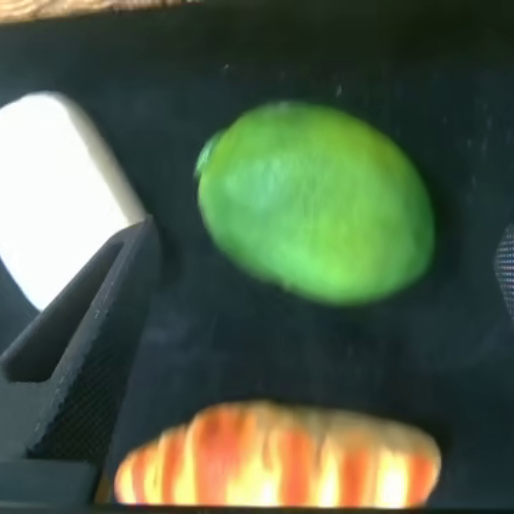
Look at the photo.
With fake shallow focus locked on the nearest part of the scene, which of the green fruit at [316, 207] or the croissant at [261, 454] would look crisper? the green fruit
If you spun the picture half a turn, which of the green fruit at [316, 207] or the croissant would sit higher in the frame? the croissant
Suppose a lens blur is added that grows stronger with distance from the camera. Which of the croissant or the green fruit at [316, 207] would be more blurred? the croissant
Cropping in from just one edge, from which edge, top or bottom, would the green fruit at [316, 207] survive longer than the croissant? bottom
